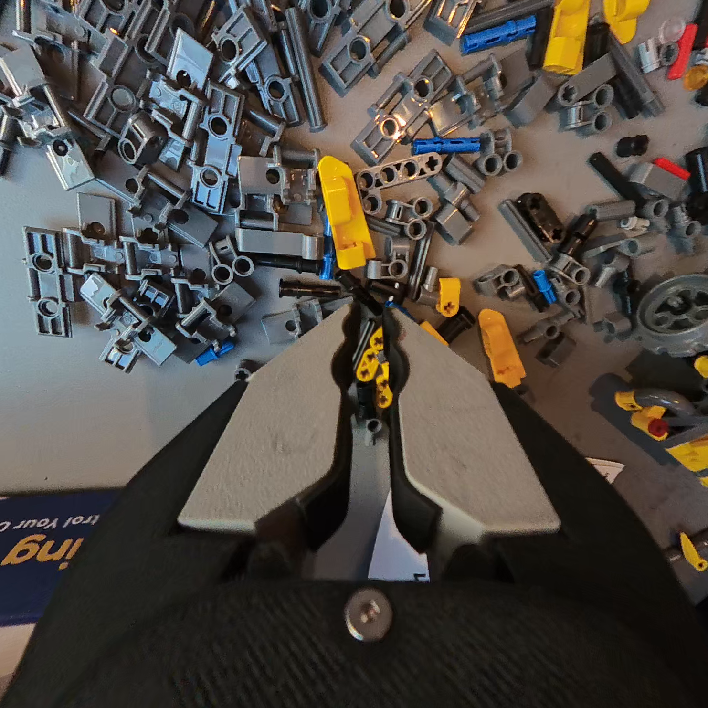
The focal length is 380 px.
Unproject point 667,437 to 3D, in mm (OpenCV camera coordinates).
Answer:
(142, 37, 167)

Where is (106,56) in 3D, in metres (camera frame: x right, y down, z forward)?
(-0.069, -0.084, 0.110)

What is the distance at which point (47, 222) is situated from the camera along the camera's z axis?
0.137 m

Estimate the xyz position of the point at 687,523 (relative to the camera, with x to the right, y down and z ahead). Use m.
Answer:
(0.209, 0.105, 0.232)

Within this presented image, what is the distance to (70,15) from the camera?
11.3cm

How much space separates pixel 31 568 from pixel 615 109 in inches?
10.57

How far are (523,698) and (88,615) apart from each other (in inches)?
2.24

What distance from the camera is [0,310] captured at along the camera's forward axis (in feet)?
0.482

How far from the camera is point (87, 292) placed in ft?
0.464

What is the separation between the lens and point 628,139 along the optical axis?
13.9 cm

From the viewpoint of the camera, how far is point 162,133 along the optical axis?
0.122 meters

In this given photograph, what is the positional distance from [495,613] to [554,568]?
14 mm

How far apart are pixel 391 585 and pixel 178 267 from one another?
13.0 centimetres

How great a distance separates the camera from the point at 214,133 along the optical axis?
4.80 inches

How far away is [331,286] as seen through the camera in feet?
0.504

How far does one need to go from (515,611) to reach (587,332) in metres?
0.159

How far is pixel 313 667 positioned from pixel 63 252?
0.486 ft

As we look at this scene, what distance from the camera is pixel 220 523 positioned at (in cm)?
6.6
